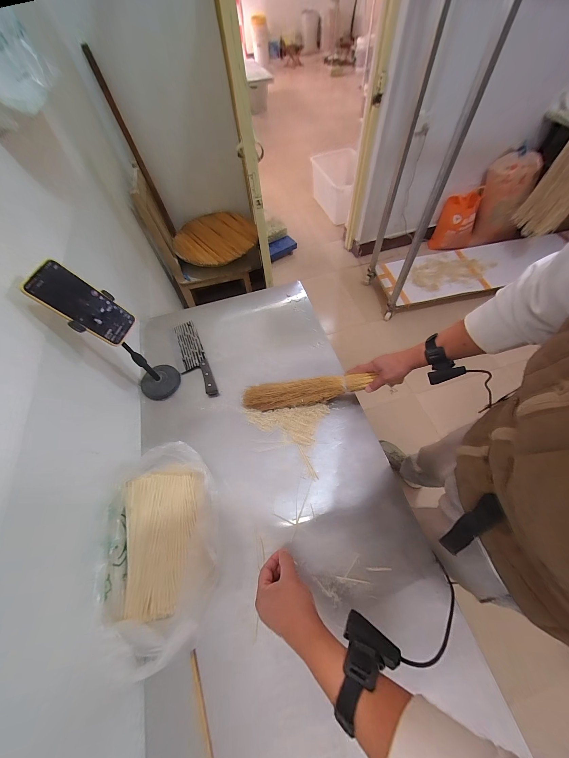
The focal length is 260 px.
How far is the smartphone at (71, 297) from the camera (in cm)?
47.6
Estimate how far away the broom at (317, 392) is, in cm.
69.3
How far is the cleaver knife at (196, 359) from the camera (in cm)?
81.1
